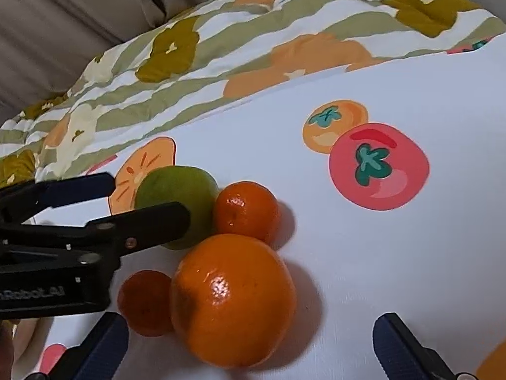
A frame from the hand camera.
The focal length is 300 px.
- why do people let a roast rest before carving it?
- resting helps the meat hold on to its juices when you cut it.
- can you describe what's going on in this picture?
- a black gripper is reaching in over a small cluster of round fruit, one green and the rest orange. they're sitting on a white surface printed with colourful fruit pictures. behind that there's fabric with wavy green stripes and flower shapes.
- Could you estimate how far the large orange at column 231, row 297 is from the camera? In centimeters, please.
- Estimated at 11.6 centimetres.
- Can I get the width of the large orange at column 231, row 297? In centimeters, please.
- About 5.5 centimetres.
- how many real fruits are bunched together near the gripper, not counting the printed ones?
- there are four real fruits bunched together.
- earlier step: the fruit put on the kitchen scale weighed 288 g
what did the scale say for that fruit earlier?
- it read 288 g.
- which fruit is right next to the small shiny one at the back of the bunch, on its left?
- the green one
